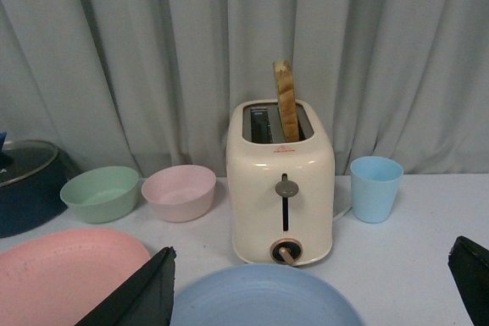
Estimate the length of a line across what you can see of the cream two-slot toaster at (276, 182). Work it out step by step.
Physical size ≈ 12.4 cm
Endpoints: (228, 182), (334, 182)
Apparent size = 334 - 228 = 106 px
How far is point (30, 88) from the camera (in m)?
0.54
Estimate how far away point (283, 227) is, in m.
0.40
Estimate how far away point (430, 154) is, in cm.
61.7
